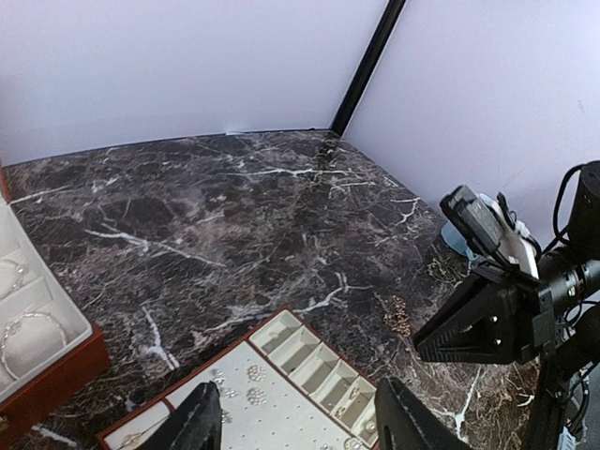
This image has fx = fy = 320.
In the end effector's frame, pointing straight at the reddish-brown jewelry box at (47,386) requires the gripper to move down.
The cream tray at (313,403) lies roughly 17.7 centimeters from the fingertips.
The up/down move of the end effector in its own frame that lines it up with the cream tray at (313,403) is 14.6 centimeters down.
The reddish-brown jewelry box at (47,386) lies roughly 18.7 centimeters from the fingertips.
